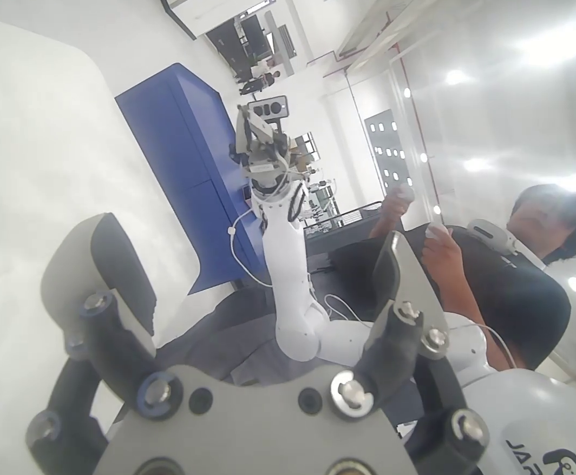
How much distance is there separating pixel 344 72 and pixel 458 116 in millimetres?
2922

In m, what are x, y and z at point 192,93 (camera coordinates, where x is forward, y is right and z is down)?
(0.714, -0.280, -0.428)

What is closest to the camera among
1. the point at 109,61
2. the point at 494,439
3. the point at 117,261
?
the point at 117,261

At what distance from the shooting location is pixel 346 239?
2.188 m

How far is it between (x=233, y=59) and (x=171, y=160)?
20.067 ft

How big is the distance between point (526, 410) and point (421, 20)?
6804 millimetres

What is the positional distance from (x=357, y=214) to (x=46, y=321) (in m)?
2.538

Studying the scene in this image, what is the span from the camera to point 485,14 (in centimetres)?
375.5

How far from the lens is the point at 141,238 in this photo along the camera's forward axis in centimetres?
50.0

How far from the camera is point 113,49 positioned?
1770mm

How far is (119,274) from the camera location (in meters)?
0.087

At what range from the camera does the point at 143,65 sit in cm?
218.4

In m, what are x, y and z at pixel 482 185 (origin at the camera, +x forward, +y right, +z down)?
(5.027, 3.646, -0.966)

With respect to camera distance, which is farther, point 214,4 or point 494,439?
point 214,4

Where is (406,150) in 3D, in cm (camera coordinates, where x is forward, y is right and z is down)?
(651.9, 293.0, -214.3)

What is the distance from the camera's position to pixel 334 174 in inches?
271.33

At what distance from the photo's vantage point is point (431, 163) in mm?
6071

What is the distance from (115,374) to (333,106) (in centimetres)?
734.9

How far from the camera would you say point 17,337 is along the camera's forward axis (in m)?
0.247

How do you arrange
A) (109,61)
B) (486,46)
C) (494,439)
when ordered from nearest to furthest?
(494,439), (109,61), (486,46)

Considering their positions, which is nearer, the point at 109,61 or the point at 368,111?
the point at 109,61

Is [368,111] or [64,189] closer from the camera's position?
[64,189]

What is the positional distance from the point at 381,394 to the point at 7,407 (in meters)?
0.363
